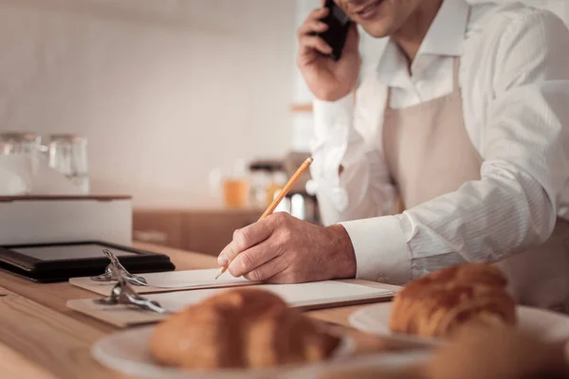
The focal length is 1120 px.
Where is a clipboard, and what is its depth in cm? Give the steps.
Position in the image: (194, 297)
Opposite edges: (72, 308), (391, 291)
Size in the image = sqrt((391 - 72)^2 + (308 - 291)^2) = 319 px
Physical size: about 29.6 cm
Depth = focal length * physical size / size in the image = 1120 * 29.6 / 319 = 103.9 cm
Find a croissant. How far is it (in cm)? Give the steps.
Position in the image: (240, 333)
Opposite edges: (151, 337), (337, 337)
Size in the image = 337 - 151 = 186 px
Physical size: about 12.6 cm
Depth = focal length * physical size / size in the image = 1120 * 12.6 / 186 = 75.9 cm
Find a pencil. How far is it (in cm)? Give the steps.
Position in the image: (280, 197)
Opposite edges: (215, 279), (311, 157)
Size in the image = sqrt((311 - 215)^2 + (279 - 157)^2) = 155 px
Physical size: about 16.5 cm
Depth = focal length * physical size / size in the image = 1120 * 16.5 / 155 = 119.2 cm
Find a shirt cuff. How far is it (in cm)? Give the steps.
Position in the image: (380, 249)
Opposite edges: (362, 220), (400, 283)
Size in the image = sqrt((400 - 362)^2 + (283 - 220)^2) = 74 px
Physical size: about 8.1 cm
Depth = focal length * physical size / size in the image = 1120 * 8.1 / 74 = 122.6 cm
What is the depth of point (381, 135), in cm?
175.5
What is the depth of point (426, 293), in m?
0.83
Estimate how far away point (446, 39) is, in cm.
158.5
